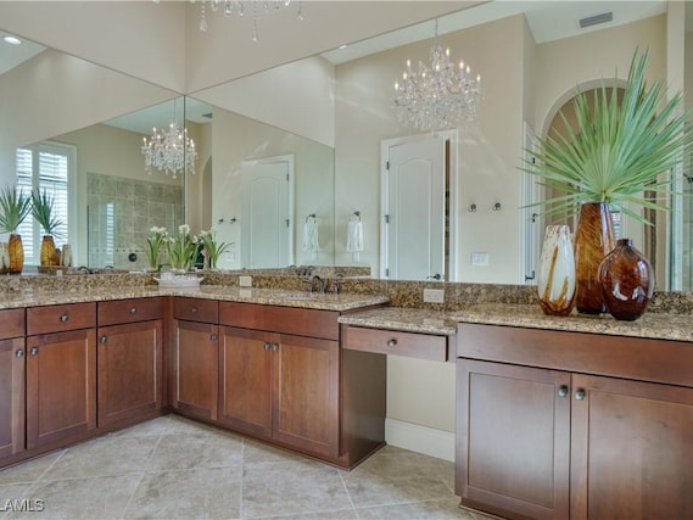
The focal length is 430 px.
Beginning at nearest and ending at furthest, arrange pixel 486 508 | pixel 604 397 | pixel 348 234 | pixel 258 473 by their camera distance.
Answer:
pixel 604 397 < pixel 486 508 < pixel 258 473 < pixel 348 234

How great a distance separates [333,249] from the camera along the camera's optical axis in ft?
10.1

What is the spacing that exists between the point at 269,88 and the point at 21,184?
6.00 ft

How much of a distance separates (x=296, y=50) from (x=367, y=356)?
2.24m

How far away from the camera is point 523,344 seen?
1.70m

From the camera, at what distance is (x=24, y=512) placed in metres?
1.90

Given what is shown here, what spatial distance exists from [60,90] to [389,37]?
2228 mm

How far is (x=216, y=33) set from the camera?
11.7 feet

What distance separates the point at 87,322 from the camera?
8.35 feet

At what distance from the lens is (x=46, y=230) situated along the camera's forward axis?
2856 millimetres

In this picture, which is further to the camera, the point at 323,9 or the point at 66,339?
the point at 323,9

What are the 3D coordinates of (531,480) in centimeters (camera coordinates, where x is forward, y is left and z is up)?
(170, -73, -87)

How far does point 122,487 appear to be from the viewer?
210 cm

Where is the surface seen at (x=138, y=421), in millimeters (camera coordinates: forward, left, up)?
(2848, 1365, -1062)

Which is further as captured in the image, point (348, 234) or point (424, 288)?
point (348, 234)

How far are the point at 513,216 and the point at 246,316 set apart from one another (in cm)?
159

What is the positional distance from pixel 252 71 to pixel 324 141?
920 millimetres

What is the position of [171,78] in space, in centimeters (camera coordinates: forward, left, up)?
(359, 145, 150)

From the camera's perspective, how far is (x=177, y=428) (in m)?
2.83

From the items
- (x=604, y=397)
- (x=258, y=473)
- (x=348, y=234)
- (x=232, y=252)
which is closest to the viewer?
(x=604, y=397)

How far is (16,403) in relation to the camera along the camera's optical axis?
2.25 meters

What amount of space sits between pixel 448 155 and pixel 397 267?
71 cm

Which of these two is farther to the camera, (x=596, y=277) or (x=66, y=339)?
(x=66, y=339)
